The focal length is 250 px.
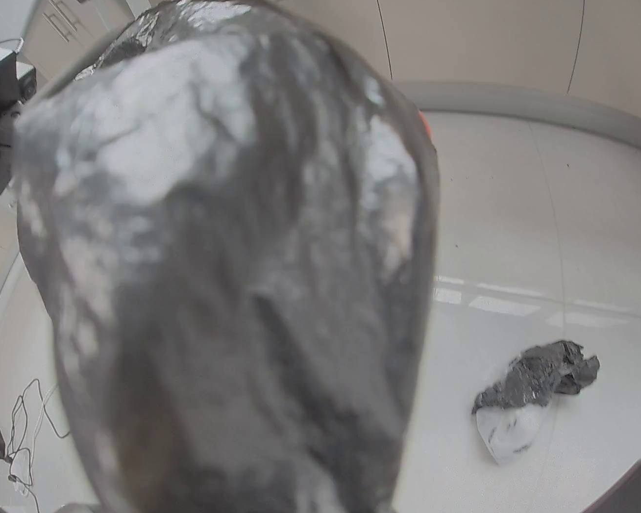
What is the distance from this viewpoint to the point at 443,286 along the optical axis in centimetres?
37.6

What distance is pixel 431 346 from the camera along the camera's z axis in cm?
34.2

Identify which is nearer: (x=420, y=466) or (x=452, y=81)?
(x=420, y=466)

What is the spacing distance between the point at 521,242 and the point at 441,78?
1.168 feet

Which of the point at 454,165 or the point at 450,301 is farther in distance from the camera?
the point at 454,165

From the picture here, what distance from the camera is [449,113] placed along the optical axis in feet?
1.80

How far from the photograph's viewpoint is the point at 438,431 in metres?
0.28

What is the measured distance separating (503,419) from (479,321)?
0.14m

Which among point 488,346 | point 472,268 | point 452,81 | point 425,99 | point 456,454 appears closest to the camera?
point 456,454

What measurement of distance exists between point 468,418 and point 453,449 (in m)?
0.04

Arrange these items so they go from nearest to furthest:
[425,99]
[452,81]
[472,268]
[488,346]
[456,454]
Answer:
1. [456,454]
2. [488,346]
3. [472,268]
4. [452,81]
5. [425,99]

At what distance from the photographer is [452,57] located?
1.291ft

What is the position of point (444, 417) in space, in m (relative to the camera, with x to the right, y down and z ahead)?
(0.170, 0.210, 0.289)

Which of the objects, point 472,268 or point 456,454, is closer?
point 456,454

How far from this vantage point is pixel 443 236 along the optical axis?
16.27 inches

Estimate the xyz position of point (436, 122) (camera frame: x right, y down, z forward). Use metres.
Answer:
(0.281, -0.313, 0.542)

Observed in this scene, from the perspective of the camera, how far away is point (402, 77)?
469mm

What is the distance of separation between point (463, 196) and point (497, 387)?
32.1 cm

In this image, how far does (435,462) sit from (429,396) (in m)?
0.09

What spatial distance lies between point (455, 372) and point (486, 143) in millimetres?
462

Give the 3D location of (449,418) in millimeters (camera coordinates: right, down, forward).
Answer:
(178, 211, 286)

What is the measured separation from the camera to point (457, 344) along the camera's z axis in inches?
13.04

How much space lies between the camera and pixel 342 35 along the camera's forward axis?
0.42 meters
